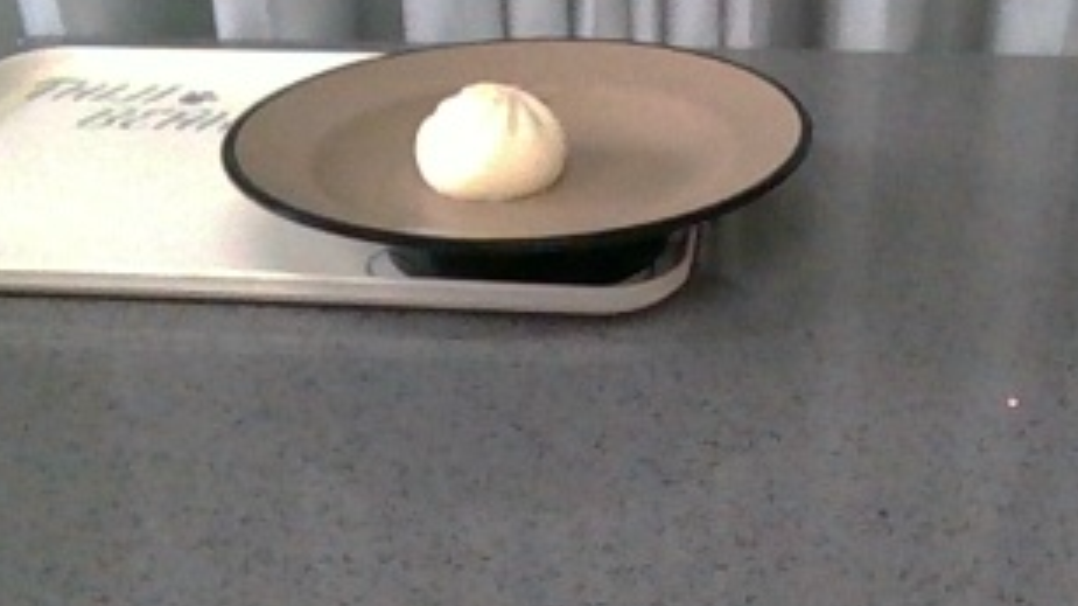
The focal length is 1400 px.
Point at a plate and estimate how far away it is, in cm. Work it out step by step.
Pixel: (680, 134)
Opposite edges: (233, 176), (805, 121)
Apparent size = sqrt((805 - 233)^2 + (176 - 121)^2) = 575 px
Physical size: about 21.6 cm
Depth = focal length * physical size / apparent size = 1400 * 21.6 / 575 = 52.6 cm
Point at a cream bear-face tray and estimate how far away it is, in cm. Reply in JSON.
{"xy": [57, 173], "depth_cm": 62.7}
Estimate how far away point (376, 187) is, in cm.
53.4
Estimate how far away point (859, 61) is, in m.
0.782
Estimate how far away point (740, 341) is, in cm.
49.8
